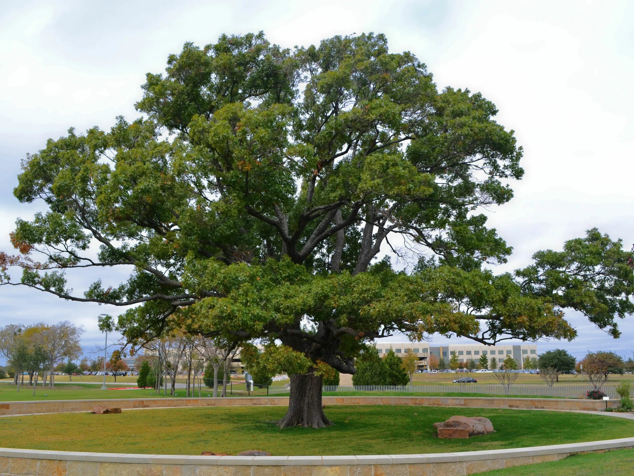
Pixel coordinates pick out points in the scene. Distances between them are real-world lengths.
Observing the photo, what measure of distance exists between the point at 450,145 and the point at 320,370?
797 cm

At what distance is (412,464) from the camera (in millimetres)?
9156

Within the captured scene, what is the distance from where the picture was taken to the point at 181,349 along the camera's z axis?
3944 cm

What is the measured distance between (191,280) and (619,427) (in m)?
13.1

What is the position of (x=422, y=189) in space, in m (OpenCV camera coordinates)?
(2.95, -1.37, 14.87)

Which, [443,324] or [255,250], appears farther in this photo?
[255,250]

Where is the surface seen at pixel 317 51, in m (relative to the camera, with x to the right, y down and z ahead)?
(0.00, -6.66, 18.94)

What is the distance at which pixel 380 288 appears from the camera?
14.3 meters

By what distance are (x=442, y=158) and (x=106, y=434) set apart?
43.5ft

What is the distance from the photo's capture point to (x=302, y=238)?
2040 centimetres

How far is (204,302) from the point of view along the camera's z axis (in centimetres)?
1358

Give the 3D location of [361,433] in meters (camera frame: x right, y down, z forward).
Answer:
(1.32, 5.76, 15.68)

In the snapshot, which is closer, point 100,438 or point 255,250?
point 100,438

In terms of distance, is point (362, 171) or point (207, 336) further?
point (207, 336)

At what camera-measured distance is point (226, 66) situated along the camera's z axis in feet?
57.9

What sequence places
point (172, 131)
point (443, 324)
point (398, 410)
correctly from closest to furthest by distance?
1. point (443, 324)
2. point (172, 131)
3. point (398, 410)

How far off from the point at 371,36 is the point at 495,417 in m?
14.7

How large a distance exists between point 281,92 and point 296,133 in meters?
2.40

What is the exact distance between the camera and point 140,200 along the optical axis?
48.8 feet

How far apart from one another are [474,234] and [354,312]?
17.0ft

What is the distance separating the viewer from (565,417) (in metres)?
19.1

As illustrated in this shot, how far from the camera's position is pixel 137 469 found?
924 centimetres

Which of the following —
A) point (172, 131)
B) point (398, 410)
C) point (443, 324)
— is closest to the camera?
point (443, 324)
